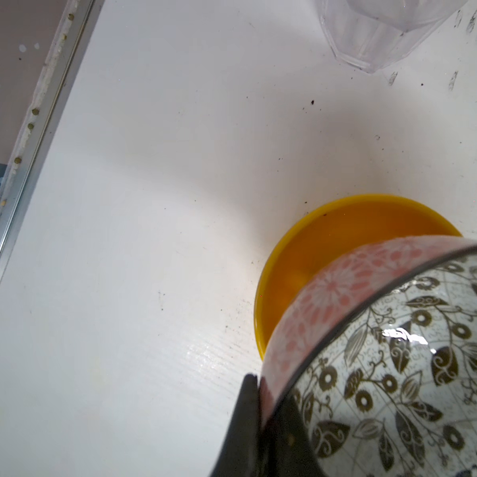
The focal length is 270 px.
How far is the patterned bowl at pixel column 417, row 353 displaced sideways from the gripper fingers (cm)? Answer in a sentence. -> Seen from the wrist camera, the patterned bowl at pixel column 417, row 353 is offset from the fingertips by 7.3 cm to the right.
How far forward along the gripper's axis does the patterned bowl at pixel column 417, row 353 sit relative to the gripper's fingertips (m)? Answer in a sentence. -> Along where the gripper points, the separation between its tips and the patterned bowl at pixel column 417, row 353 is 0.026 m.
